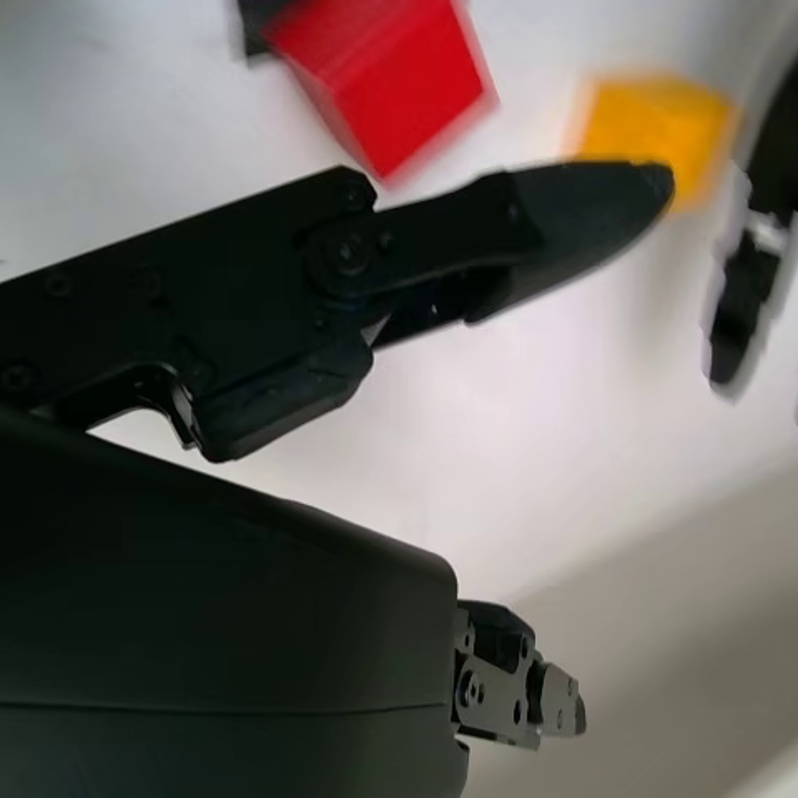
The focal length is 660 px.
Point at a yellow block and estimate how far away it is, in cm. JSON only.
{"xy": [670, 120], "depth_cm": 27.1}
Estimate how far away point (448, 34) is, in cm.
19.2
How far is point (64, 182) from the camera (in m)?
0.22
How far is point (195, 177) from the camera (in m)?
0.24
